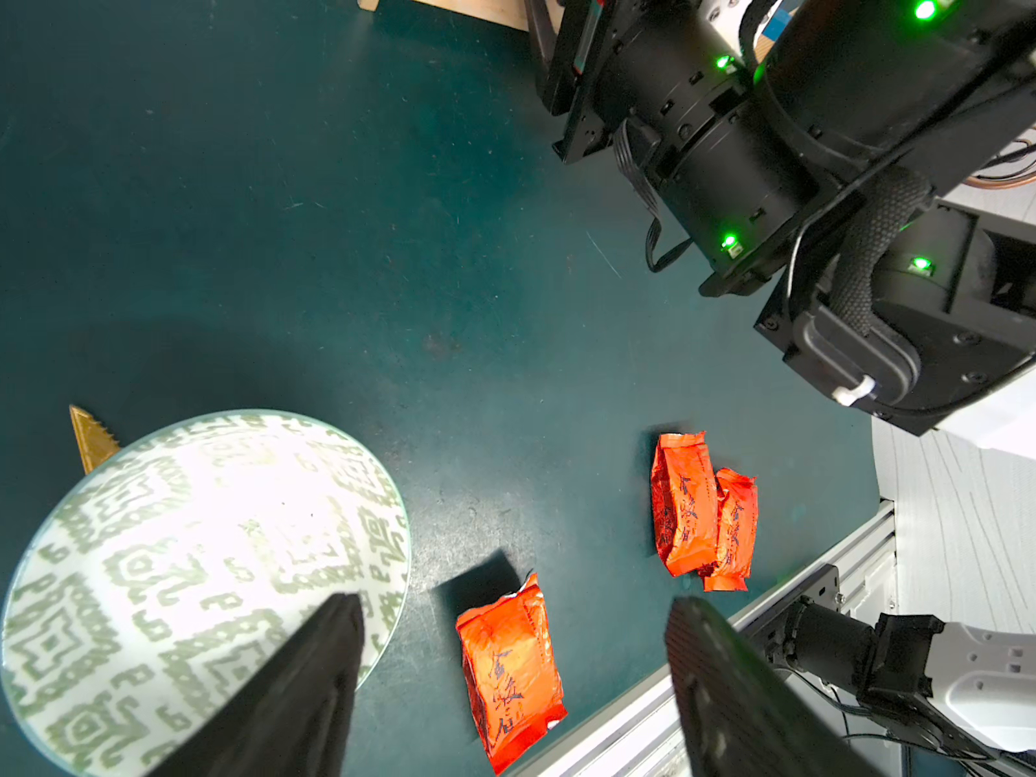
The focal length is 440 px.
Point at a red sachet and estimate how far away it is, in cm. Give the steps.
Position in the image: (504, 632)
Opposite edges: (467, 684), (555, 665)
Apparent size = sqrt((555 - 467)**2 + (684 - 665)**2) = 90 px
Physical size ~ 5.3 cm
Distance from the camera = focal length * physical size / apparent size = 440 * 5.3 / 90 = 25.9 cm
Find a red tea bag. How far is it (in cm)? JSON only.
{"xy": [724, 575], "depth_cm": 36.3}
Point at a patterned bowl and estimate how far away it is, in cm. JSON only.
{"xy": [241, 516], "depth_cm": 18.6}
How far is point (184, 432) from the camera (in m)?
0.142
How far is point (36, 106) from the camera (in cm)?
16.2
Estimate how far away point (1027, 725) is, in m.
0.292
